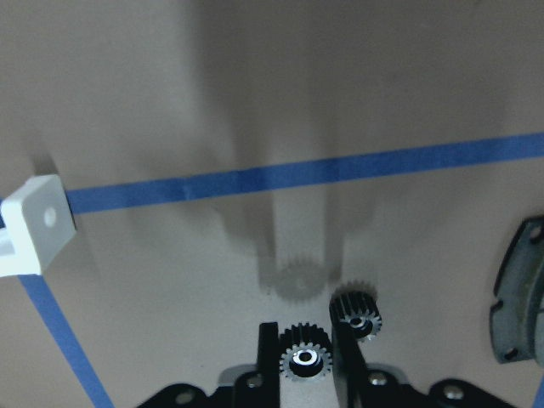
The distance between the lens and the point at (201, 19) is 11.5 cm.
Of the two, the point at (165, 348) and the point at (65, 183), the one nearest the camera is the point at (65, 183).
From the viewpoint of this photo, the bearing gear at (307, 361) is 16.6 cm away.
Checking the point at (323, 36) against the point at (482, 153), the farther from the camera turns out to be the point at (482, 153).
From the viewpoint of this photo, the point at (235, 172) is 14.1 cm away.
From the viewpoint of this photo, the point at (466, 73) is 12.8 cm away.
